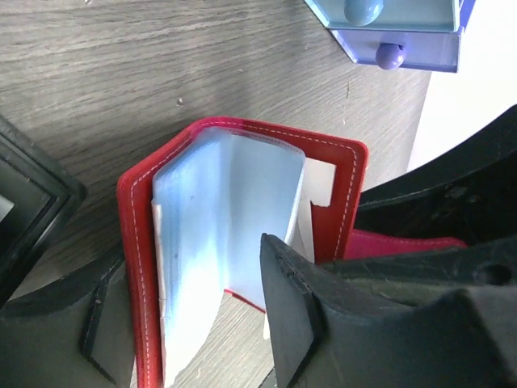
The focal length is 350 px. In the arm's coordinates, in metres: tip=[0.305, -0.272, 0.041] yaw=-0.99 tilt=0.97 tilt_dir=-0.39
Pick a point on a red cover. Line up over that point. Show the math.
Red cover: at (332, 149)
Spot straight below the gripper: (202, 237)
Gap right in the picture ≈ 0.036 m
Gap up in the picture ≈ 0.038 m
Picture right, in the arm's axes = (cos(yaw), sin(yaw)) = (cos(-0.99), sin(-0.99)) = (0.549, -0.836)
Picture up, in the arm's axes = (-sin(yaw), cos(yaw)) = (0.836, 0.549)
Move = gap right × picture right + gap up × picture up = 0.036 × (0.549, -0.836) + 0.038 × (0.836, 0.549) = (0.052, -0.009) m
Goal = tip + move = (0.305, -0.272) + (0.052, -0.009) = (0.357, -0.281) m
Distance to move = √(0.052² + (-0.009)²) = 0.053 m
Lined up before the move (within 0.02 m)? 0.053 ≥ 0.02, so no
